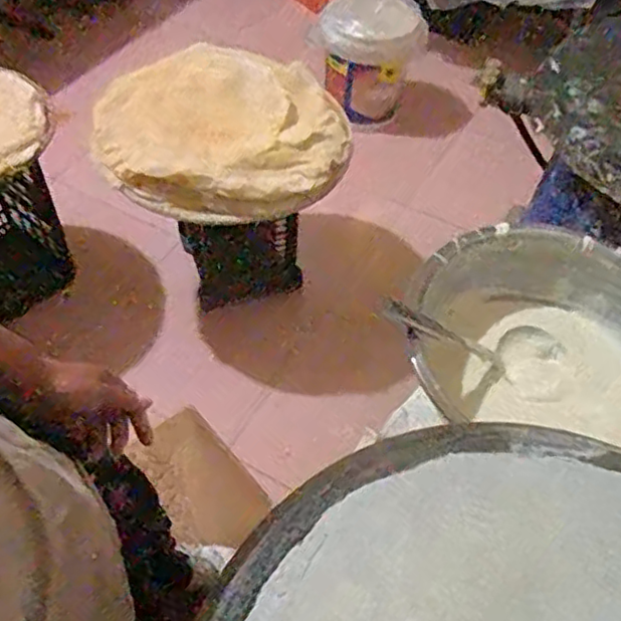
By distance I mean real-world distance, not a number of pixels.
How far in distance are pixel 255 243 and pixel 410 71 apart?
35.26 inches

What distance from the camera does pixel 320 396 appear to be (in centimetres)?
167.2

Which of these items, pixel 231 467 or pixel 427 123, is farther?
pixel 427 123

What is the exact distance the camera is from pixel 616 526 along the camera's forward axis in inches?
21.42

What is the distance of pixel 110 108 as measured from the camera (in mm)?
1429

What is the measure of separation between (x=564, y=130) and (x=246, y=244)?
0.95 m

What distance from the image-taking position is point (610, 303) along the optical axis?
3.295 ft

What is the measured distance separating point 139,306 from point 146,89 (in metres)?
0.55

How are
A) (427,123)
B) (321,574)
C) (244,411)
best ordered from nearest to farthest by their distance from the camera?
(321,574)
(244,411)
(427,123)

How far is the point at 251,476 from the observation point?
1.47 meters

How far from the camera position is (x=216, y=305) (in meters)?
1.81

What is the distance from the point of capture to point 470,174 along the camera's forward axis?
2345mm

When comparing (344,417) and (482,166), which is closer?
(344,417)

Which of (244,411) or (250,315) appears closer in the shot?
(244,411)

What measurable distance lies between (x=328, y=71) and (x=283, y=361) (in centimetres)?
111.9

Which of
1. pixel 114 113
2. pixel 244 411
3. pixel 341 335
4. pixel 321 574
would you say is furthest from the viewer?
pixel 341 335

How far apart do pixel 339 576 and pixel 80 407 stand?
0.31m

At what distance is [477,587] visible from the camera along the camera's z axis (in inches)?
20.31

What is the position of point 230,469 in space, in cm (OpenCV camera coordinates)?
(-17.8, 35.5, 146.9)

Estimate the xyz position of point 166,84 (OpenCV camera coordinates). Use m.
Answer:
(-0.319, -0.499, 1.456)

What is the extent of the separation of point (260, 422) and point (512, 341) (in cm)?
75.5

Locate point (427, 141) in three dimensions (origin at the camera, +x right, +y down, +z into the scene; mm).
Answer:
(430, -621, 2417)

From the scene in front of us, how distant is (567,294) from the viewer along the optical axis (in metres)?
1.04
